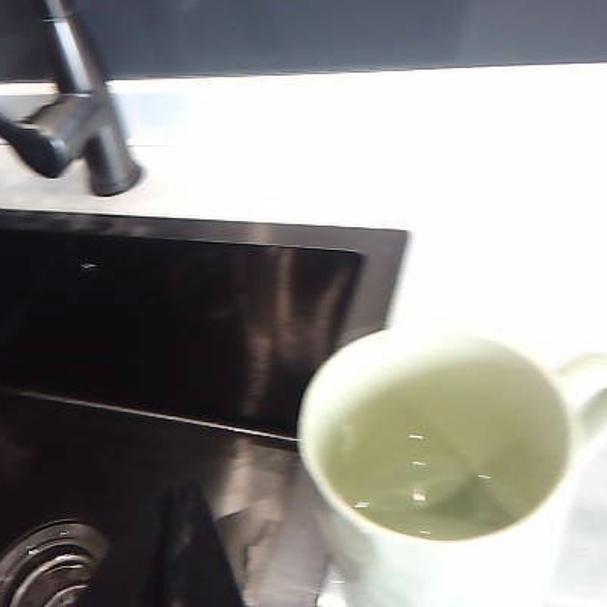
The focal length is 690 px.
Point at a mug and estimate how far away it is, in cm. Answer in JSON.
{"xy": [445, 447], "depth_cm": 28.0}
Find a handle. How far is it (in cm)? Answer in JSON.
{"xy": [597, 386], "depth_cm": 24.9}
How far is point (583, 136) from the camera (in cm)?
47.7
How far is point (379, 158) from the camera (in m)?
0.522
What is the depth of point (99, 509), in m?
0.550
